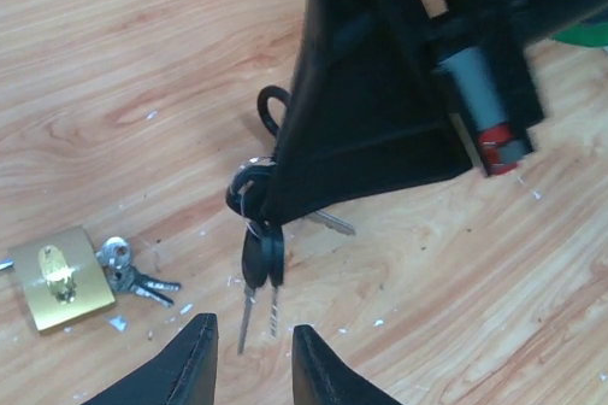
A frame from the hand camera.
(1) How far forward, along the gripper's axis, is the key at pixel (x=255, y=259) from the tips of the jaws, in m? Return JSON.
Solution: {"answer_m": 0.057}
